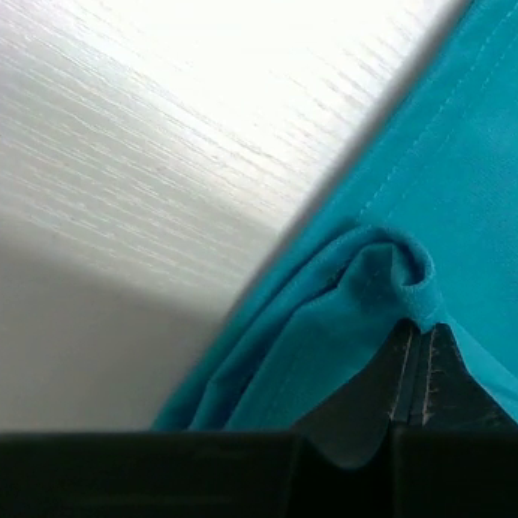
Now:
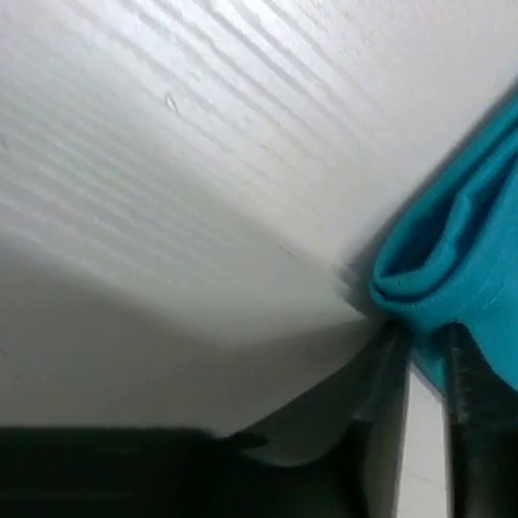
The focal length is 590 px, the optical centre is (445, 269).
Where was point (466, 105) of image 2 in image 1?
[221, 274]
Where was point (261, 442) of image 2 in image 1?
on the gripper
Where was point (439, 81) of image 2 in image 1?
[174, 264]
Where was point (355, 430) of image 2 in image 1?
on the gripper
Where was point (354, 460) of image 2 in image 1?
on the gripper
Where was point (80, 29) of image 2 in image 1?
out of view
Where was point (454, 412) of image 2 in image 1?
on the gripper
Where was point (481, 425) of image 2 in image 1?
on the gripper
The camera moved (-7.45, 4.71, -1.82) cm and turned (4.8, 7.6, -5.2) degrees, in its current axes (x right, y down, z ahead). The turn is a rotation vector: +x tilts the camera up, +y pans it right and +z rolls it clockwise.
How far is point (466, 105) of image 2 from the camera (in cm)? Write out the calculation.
In image 1: (221, 274)
Lens distortion: small
With the camera's turn undone = (221, 274) rotated by (-4.8, -7.6, 5.2) degrees = (124, 300)
Shift in x = 124 - 466 = -342 px
Pixels from centre = 124 - 445 = -321 px
Depth = (focal length * move right - pixels from centre * move ahead) / shift = (590 * (-7.45) - (-321) * (-1.82)) / (-342) = (-4395.5 - 584.22) / (-342) = -4979.72 / (-342) = 14.6 cm
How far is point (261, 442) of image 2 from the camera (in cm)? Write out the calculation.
In image 1: it moves with the camera, so can't triangulate
Estimated depth: about 7.2 cm
